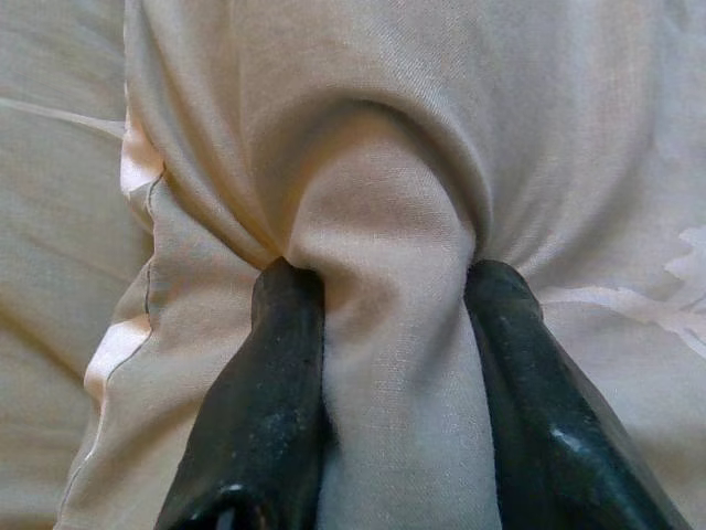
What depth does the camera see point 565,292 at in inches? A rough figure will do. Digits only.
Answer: 4
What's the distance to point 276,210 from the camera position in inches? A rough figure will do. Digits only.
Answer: 3
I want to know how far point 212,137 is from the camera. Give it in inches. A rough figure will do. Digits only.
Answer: 4
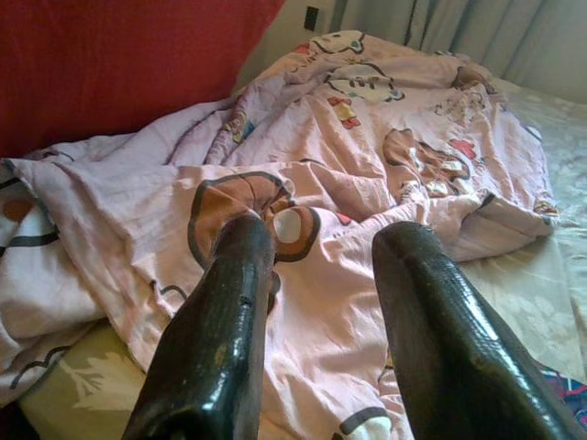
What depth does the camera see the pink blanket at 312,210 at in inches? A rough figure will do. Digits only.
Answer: 19
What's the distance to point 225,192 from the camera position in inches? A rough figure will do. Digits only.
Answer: 18
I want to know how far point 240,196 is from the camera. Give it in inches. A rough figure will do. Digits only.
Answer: 18
